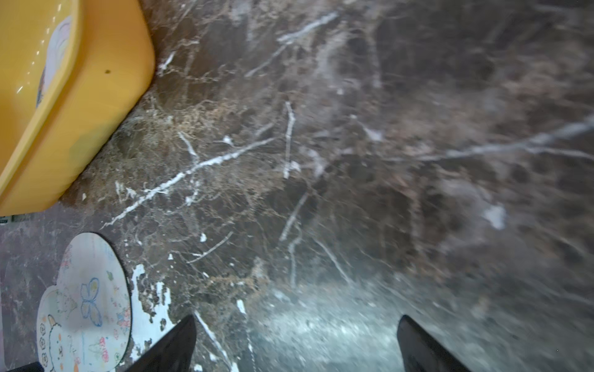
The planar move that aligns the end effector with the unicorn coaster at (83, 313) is 292 millimetres to the left and 185 millimetres down.
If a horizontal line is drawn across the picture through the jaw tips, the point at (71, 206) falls above it.
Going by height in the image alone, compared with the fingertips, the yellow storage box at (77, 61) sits higher.
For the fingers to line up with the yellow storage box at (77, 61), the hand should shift 172 millimetres to the left.
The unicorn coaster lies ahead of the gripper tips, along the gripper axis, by 118 millimetres.
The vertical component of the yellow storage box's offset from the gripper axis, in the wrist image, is 97 millimetres up.
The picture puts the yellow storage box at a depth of 163 millimetres.
